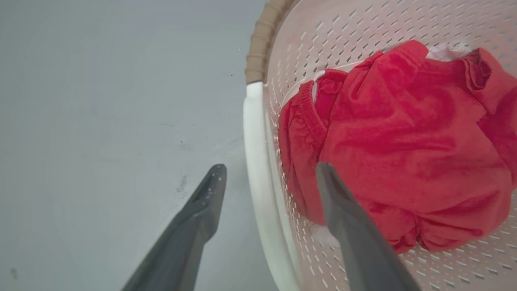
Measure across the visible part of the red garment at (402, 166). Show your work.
Actual size ~ 21.2 cm
Edge pixels: (401, 45), (403, 251)
Apparent size = sqrt((403 - 401)**2 + (251 - 45)**2) = 206 px
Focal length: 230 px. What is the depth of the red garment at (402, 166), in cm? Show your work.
Distance = focal length * actual size / apparent size = 230 * 21.2 / 206 = 23.7 cm
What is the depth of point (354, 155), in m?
0.22
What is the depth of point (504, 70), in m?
0.24
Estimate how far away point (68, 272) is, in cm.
29.6
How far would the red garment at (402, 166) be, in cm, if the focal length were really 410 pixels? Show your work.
Distance = focal length * actual size / apparent size = 410 * 21.2 / 206 = 42.2 cm
